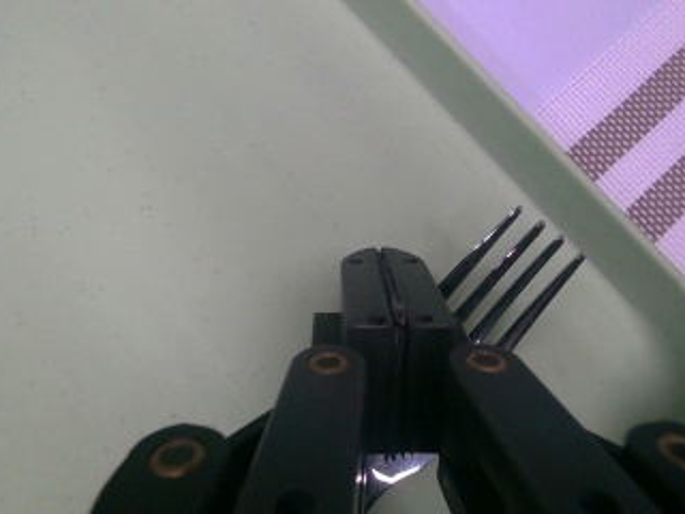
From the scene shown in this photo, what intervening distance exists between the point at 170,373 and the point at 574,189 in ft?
0.354

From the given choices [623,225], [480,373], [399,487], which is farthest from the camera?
[623,225]

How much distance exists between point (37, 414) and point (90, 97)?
0.260 feet

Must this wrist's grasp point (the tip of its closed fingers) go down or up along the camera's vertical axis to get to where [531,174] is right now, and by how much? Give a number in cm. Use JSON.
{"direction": "up", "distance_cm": 2.8}

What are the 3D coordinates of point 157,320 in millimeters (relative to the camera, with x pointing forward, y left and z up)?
(110, 44, -15)

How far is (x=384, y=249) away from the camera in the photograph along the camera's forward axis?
11.4cm

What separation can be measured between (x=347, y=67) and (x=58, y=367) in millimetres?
105

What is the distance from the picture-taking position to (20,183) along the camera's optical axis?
11.4 centimetres

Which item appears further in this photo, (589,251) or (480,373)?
(589,251)

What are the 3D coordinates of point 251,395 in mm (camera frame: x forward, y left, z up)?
(109, 21, -32)

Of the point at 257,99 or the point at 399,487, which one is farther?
the point at 257,99

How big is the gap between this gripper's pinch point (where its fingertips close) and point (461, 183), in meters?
0.037

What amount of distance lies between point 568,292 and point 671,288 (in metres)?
0.023

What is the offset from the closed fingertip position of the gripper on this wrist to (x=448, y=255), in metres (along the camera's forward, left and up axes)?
(0.007, -0.020, 0.007)

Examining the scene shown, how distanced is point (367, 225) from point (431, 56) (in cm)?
4.8

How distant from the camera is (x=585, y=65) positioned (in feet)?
0.462

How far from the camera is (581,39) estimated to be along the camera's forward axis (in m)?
0.143

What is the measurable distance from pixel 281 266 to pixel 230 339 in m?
0.021

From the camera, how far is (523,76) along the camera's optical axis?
5.41 inches

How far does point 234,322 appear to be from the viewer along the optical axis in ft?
0.367

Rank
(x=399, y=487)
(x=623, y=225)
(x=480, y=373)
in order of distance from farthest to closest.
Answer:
(x=623, y=225)
(x=399, y=487)
(x=480, y=373)

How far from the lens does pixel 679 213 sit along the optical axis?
0.132m

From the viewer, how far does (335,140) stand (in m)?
0.124

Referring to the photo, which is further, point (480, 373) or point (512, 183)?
point (512, 183)

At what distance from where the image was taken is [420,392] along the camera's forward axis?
2.94 inches

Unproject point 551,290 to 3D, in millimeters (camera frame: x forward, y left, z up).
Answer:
(120, -54, -9)

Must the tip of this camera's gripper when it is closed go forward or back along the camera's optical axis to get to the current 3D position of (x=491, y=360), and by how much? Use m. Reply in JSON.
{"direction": "back", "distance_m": 0.045}
